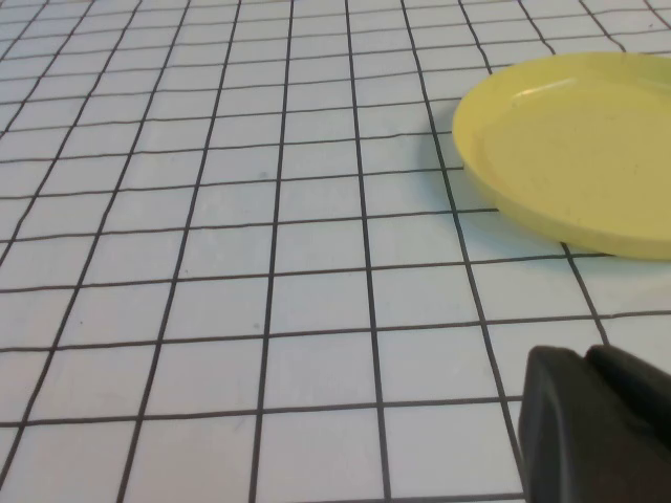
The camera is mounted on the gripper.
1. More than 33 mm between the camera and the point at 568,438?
yes
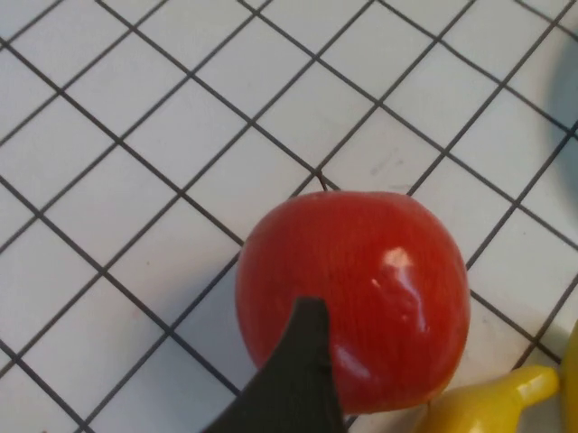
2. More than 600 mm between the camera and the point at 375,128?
no
